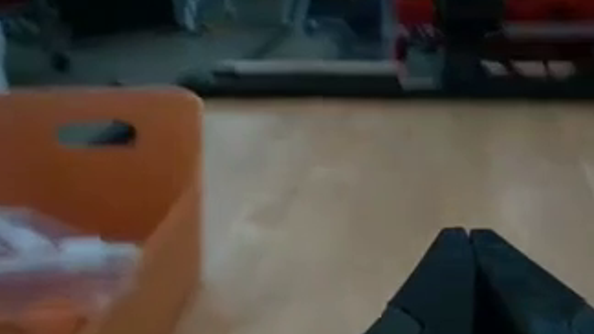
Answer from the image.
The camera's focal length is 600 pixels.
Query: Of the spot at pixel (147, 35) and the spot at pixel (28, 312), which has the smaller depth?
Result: the spot at pixel (28, 312)
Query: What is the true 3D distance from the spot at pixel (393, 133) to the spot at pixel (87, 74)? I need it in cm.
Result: 343.4 cm
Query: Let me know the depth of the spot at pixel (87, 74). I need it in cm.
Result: 378.6 cm
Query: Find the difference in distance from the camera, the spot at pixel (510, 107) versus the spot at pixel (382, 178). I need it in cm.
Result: 14.7 cm
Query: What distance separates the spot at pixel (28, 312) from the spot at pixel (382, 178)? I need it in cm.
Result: 36.3 cm
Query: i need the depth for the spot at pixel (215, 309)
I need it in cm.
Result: 40.2 cm
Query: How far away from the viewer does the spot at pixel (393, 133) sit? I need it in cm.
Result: 65.6 cm
